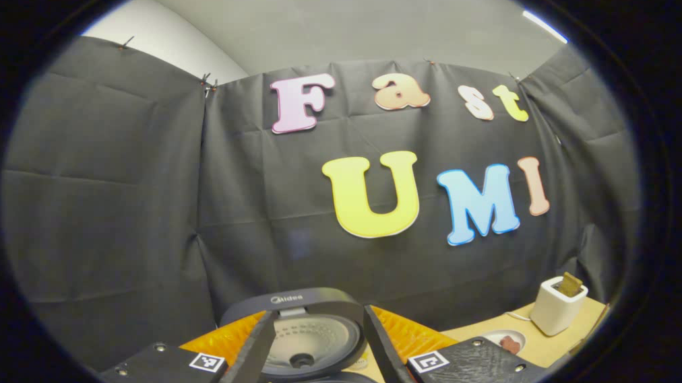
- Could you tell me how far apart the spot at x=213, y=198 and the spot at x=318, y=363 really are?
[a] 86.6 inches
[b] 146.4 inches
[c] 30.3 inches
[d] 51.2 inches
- c
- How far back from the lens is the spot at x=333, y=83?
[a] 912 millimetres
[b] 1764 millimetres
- a
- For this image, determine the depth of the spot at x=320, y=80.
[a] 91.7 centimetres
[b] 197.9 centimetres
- a
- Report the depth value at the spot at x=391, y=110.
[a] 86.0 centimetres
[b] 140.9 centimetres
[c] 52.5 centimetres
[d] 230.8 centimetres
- a
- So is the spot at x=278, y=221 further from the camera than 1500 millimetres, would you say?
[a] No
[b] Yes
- a
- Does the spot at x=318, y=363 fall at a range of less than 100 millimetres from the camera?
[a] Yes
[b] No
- b
